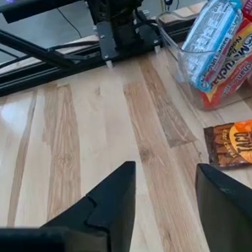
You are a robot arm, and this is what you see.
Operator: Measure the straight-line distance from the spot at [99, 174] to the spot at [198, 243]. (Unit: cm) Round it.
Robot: 16 cm.
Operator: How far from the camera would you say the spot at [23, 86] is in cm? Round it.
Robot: 61 cm.
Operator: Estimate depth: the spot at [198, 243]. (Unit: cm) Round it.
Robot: 28 cm.
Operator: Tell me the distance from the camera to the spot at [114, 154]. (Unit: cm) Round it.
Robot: 40 cm.
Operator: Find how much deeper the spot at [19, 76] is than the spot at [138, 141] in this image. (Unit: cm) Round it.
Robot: 23 cm.
